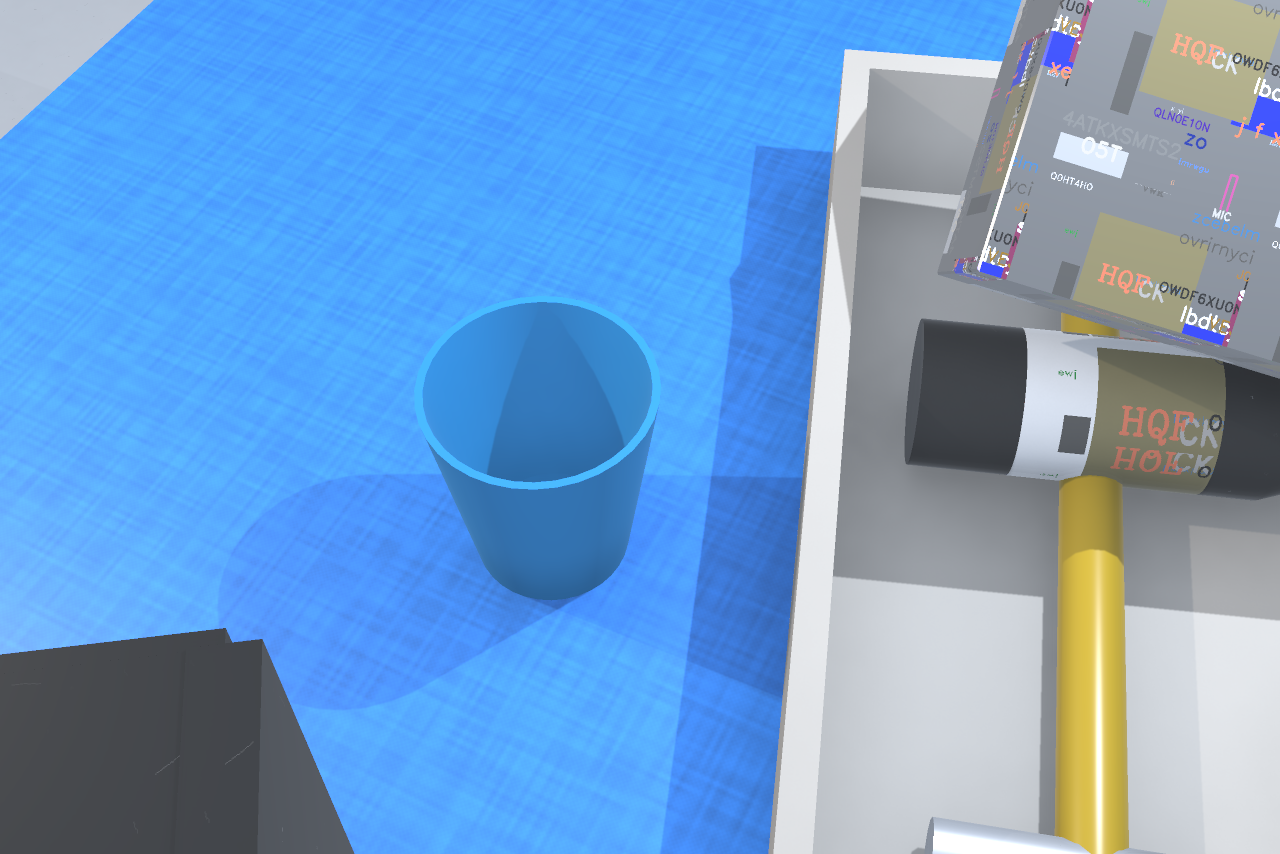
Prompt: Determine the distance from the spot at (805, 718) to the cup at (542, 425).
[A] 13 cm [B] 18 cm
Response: [B]

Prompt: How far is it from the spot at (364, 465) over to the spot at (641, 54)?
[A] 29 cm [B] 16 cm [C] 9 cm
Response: [A]

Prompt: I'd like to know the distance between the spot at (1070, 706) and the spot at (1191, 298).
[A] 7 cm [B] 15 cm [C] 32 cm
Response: [B]

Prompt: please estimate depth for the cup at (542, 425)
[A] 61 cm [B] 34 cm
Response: [A]

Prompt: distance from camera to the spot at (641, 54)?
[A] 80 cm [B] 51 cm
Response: [A]

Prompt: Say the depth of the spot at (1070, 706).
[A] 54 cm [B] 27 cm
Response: [A]

